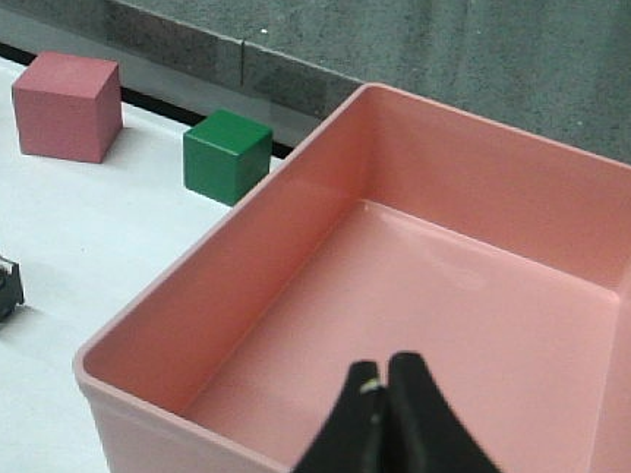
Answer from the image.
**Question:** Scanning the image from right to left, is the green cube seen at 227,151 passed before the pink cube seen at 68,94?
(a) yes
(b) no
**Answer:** (a)

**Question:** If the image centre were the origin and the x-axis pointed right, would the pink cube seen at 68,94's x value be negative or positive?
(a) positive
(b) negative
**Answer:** (b)

